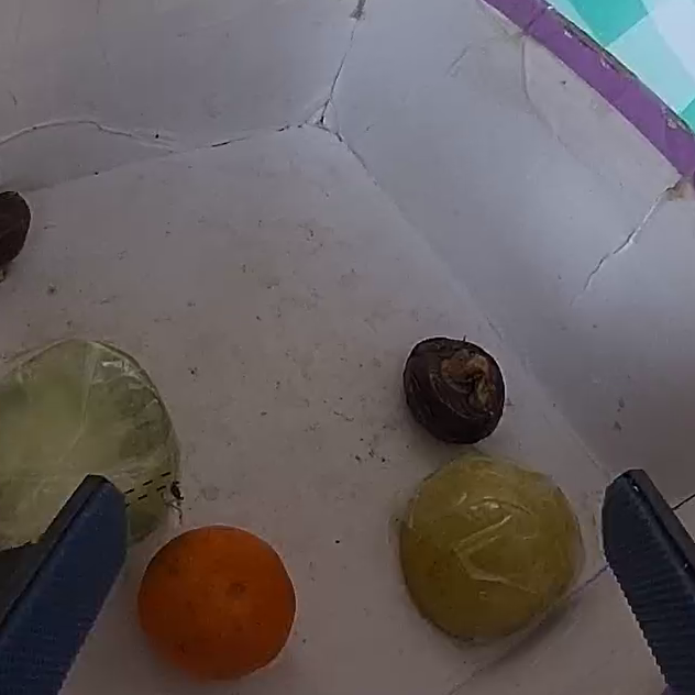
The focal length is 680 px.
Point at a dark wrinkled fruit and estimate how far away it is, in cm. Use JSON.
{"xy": [452, 387], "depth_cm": 22.9}
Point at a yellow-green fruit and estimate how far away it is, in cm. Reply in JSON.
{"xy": [488, 536], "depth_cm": 19.1}
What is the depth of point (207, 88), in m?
0.27
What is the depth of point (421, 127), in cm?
28.4
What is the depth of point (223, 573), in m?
0.16
